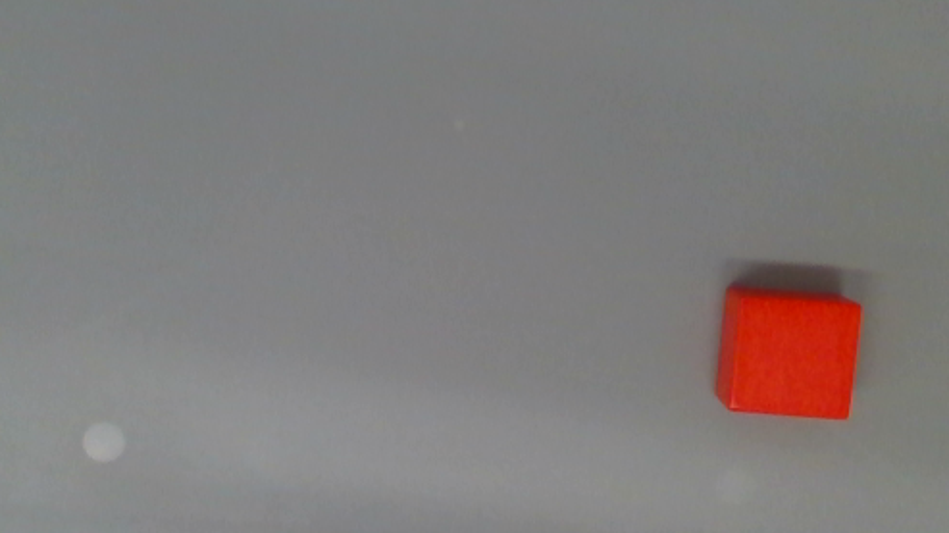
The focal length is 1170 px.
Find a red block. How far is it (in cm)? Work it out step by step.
Position in the image: (788, 341)
Edge pixels: (783, 415), (793, 294)
Apparent size = √((793 - 783)² + (415 - 294)²) = 121 px
Physical size ≈ 4.5 cm
Distance = focal length · physical size / apparent size = 1170 · 4.5 / 121 = 43.5 cm
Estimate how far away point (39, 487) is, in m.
0.46
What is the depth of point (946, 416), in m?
0.46
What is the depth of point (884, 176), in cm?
44.7
